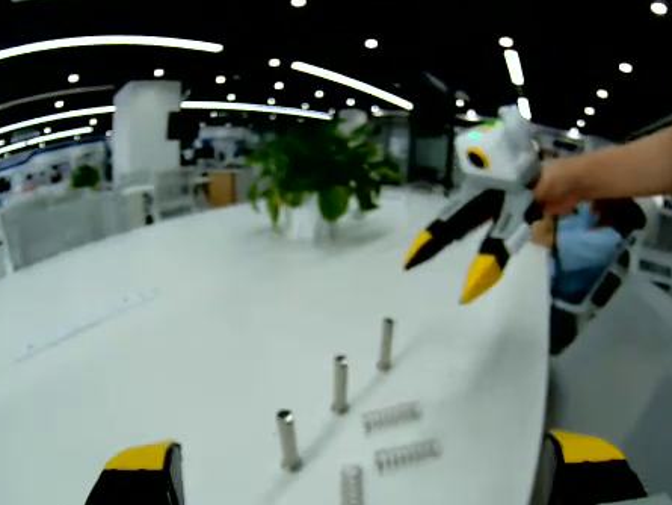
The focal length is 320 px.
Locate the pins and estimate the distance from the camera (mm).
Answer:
(340, 383), 251 mm

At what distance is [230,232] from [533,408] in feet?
2.735

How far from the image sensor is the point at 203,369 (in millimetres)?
312

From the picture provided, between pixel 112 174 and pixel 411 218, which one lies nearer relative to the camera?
pixel 411 218

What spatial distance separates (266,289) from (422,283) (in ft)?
0.880

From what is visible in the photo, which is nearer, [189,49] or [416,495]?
[416,495]

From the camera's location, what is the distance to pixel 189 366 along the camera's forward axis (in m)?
0.314

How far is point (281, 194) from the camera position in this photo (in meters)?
0.756

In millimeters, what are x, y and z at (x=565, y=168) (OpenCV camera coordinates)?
(238, -98, 269)

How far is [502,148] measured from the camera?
0.263m

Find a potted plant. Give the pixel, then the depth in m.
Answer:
(325, 168), 0.698 m

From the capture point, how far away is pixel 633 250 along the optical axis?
1.421 m

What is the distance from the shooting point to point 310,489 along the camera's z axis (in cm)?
18.3

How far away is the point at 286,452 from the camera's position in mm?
194

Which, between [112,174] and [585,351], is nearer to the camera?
[585,351]

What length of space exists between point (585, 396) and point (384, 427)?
21.2 cm

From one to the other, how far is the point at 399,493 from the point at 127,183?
4.446 meters

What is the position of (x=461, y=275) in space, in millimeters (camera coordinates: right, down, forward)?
(245, 42, 594)

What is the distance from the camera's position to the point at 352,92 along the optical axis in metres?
5.741
